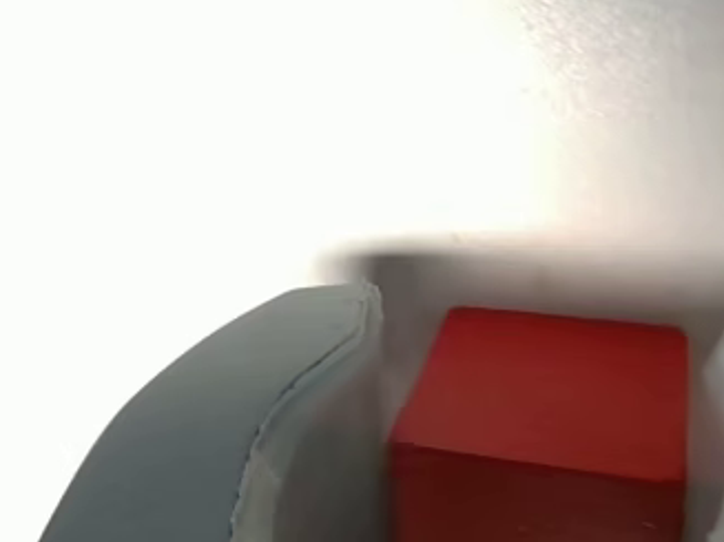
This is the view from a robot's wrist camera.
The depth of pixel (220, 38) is 142 millimeters.
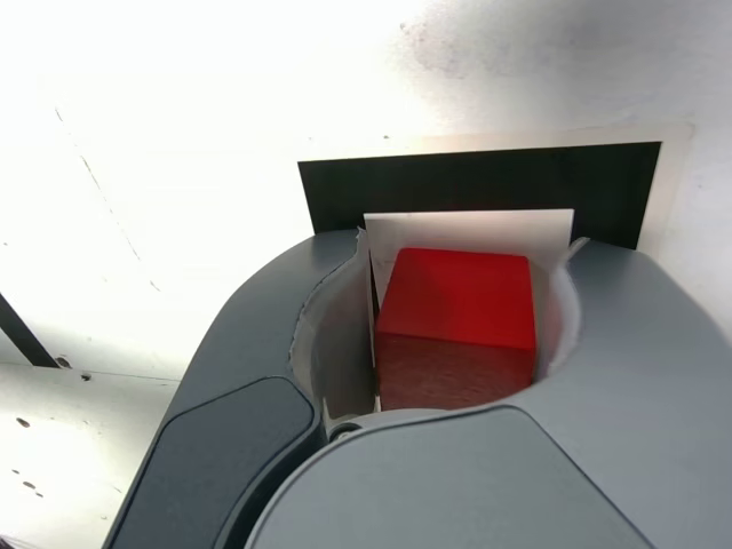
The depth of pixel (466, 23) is 104 millimeters.
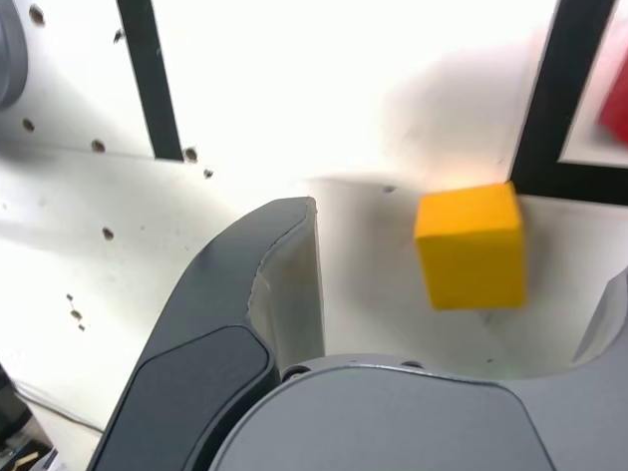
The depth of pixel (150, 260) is 275 millimeters.
